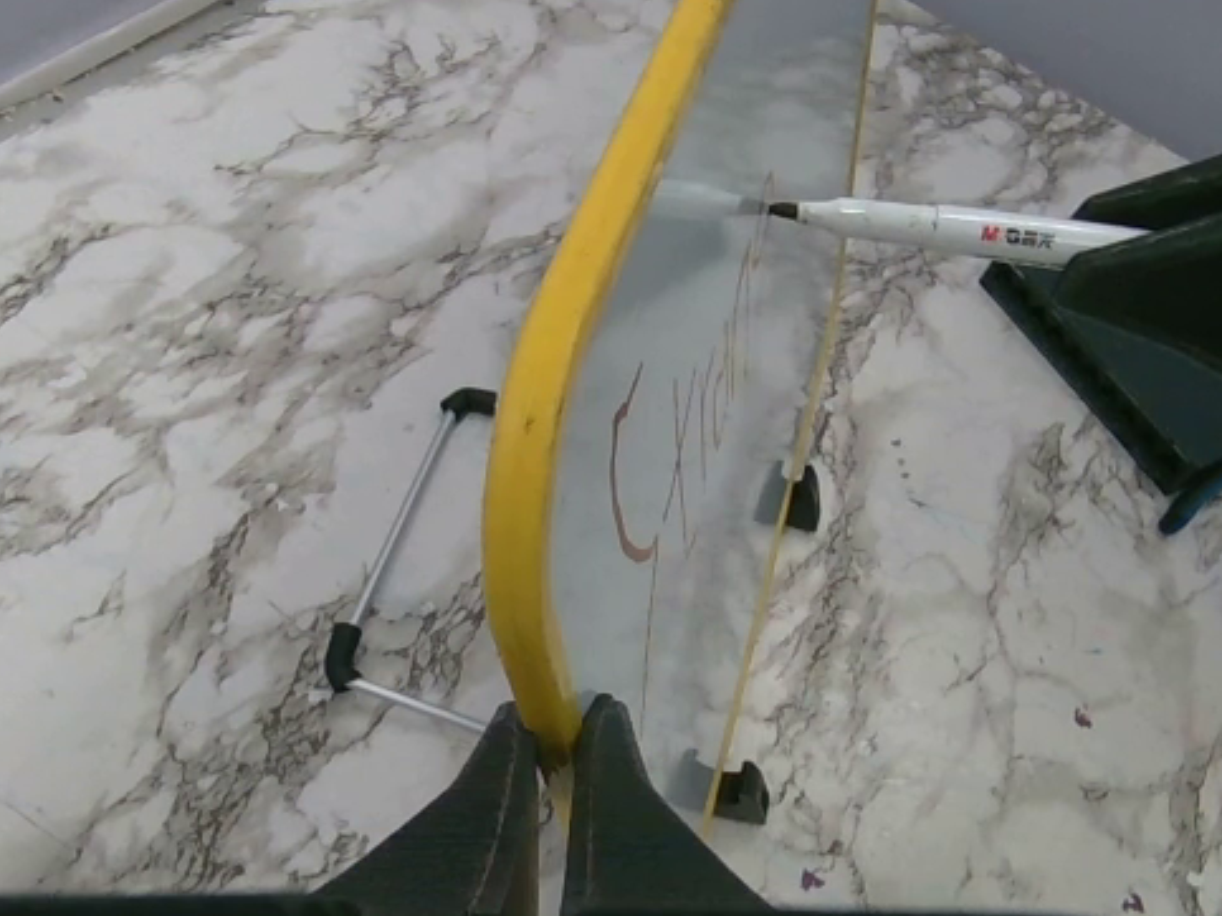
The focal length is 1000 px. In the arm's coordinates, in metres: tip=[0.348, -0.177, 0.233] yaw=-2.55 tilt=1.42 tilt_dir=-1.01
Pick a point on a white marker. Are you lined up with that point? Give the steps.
White marker: at (942, 229)
Spot straight below the gripper: (565, 727)
Error right in the image ≈ 0.076 m
Error up in the image ≈ 0.115 m
Image right, in the arm's axes = (cos(yaw), sin(yaw)) = (cos(-2.55), sin(-2.55)) = (-0.830, -0.558)
Image up, in the arm's axes = (-sin(yaw), cos(yaw)) = (0.558, -0.830)
Move = error right × image right + error up × image up = 0.076 × (-0.830, -0.558) + 0.115 × (0.558, -0.830) = (0.001, -0.138) m
New position = tip + move = (0.348, -0.177) + (0.001, -0.138) = (0.349, -0.315) m
Length of the move = √(0.001² + (-0.138)²) = 0.138 m
Lined up (within 0.02 m)? 0.138 ≥ 0.02, so no
